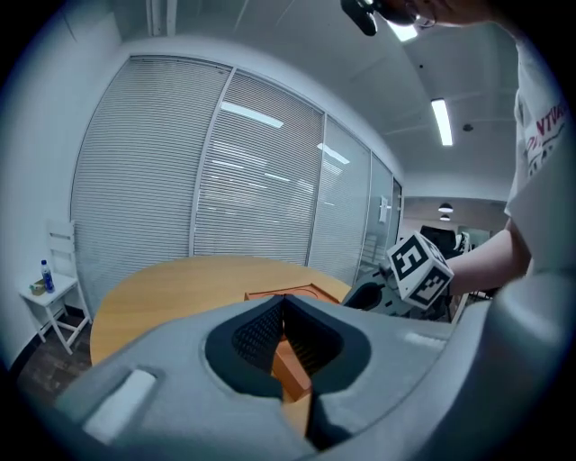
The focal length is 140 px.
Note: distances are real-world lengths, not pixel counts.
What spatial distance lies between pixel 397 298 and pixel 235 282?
0.581 m

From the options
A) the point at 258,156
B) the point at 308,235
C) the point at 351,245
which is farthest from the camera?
the point at 351,245

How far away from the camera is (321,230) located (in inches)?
60.34

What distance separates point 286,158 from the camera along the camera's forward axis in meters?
1.193

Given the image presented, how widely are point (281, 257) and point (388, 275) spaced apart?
116.4cm

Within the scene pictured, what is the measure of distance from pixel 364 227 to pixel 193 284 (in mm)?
2295

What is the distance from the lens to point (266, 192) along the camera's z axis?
45.03 inches

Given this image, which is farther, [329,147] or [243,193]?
[329,147]

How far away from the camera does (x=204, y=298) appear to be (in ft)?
1.302

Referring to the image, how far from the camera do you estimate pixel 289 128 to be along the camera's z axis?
1158mm

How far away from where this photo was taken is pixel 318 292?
42.6cm

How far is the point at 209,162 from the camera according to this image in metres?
0.874

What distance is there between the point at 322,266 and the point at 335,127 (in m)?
1.813

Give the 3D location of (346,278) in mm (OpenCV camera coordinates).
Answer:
(925, 776, 1957)

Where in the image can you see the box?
[291,293]

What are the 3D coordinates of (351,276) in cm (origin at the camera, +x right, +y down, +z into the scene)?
(105.4, 78.1, 202.9)

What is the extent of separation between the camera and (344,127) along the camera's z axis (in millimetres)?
1533

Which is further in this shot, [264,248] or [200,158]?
[264,248]
